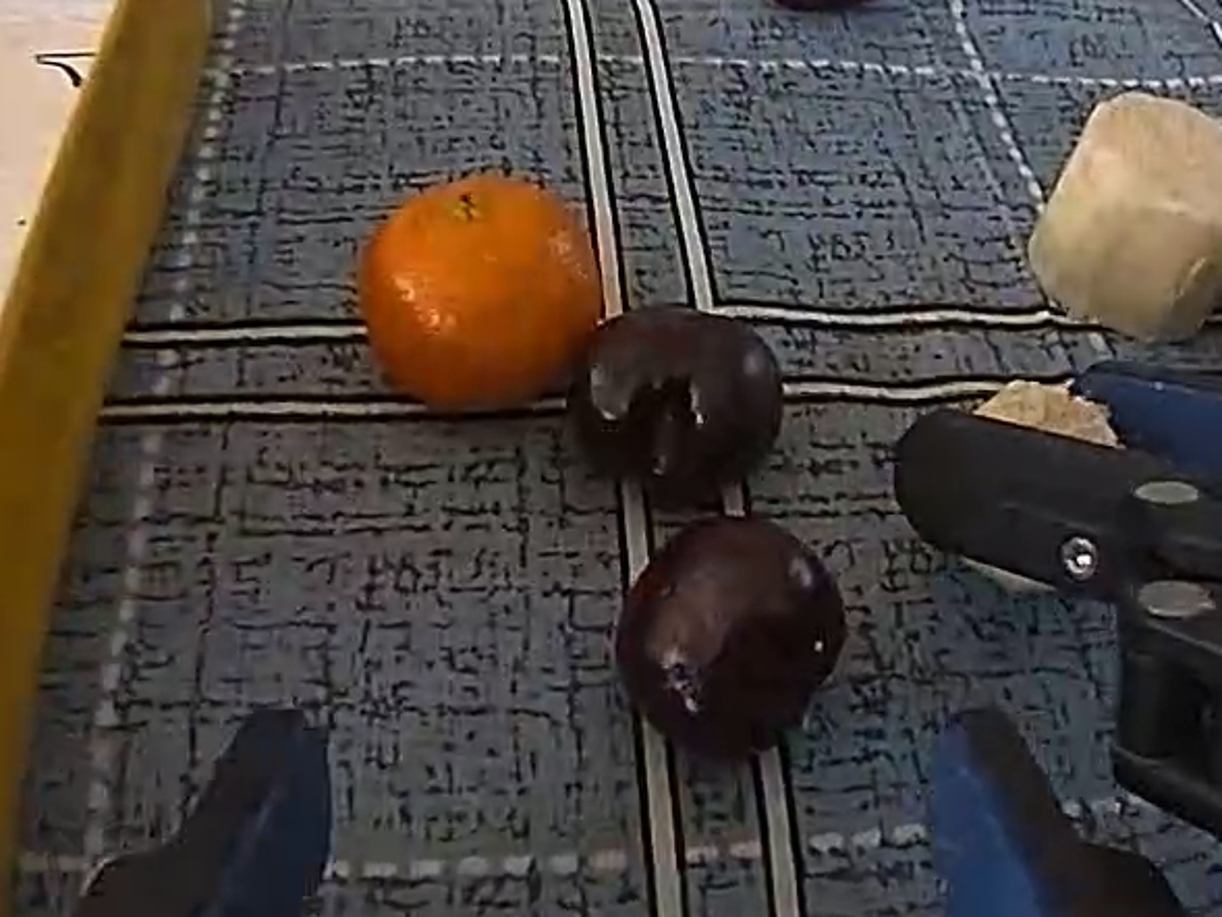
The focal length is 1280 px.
Input: Between the dark plum and the orange mandarin near (482, 293), which would min() with key set to pixel x return, the dark plum or the orange mandarin near (482, 293)?
Output: the orange mandarin
Input: If a robot misplaced the dark plum onto the orange mandarin near (482, 293)'s location, which direction in the image fixes it, right or left?
Output: right
